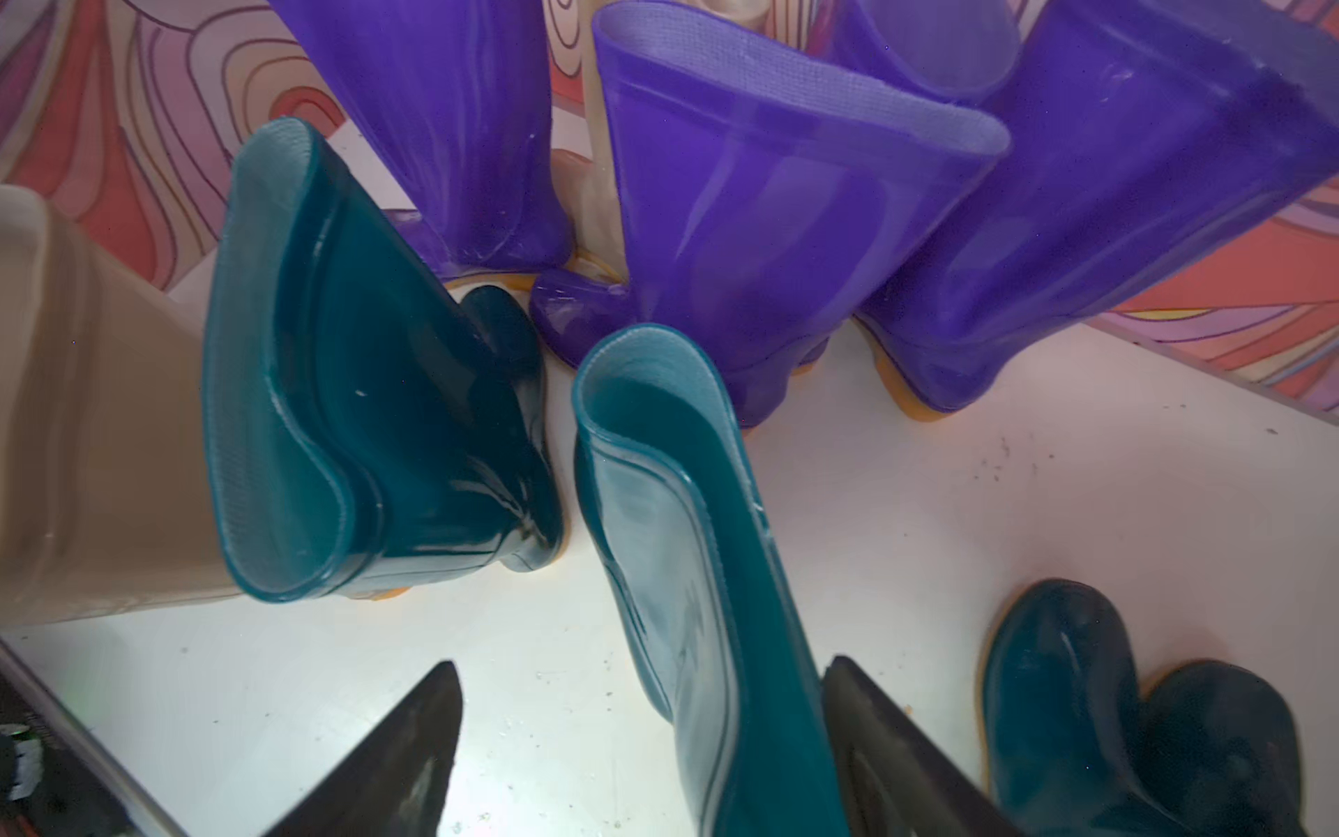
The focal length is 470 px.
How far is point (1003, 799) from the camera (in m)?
0.289
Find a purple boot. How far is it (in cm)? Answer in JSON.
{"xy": [788, 169], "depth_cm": 20.7}
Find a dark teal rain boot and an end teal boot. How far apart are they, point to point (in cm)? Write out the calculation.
Dark teal rain boot: at (1057, 678), depth ≈ 30.0 cm
End teal boot: at (671, 503), depth ≈ 14.6 cm
Difference across the image ≈ 28.8 cm
Depth difference = 30.0 - 14.6 = 15.4 cm
Total distance = √(difference across the image² + depth difference²) = √(28.8² + 15.4²) = 32.7 cm
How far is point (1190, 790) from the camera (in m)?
0.282
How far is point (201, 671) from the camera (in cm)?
36.9
